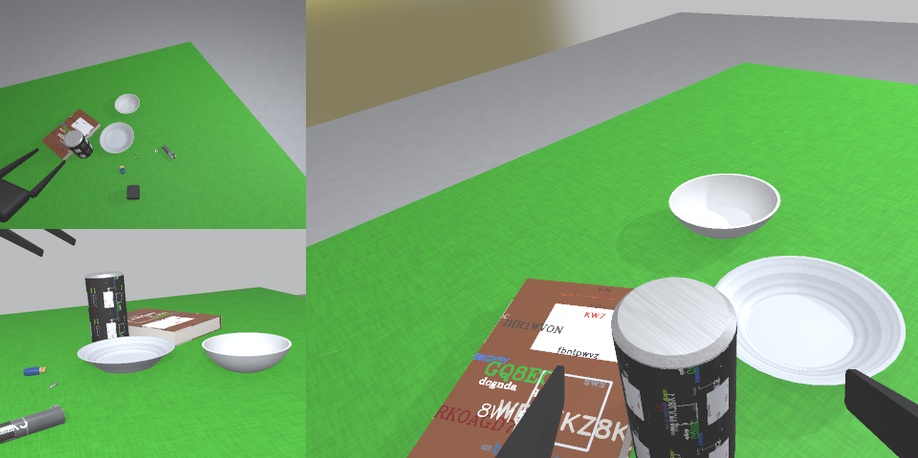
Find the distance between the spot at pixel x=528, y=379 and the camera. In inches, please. 13.6
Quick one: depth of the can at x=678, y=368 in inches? 8.8
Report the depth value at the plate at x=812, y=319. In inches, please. 15.2
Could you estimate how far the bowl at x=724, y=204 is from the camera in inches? 21.6
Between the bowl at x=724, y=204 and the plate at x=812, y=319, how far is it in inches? 7.7
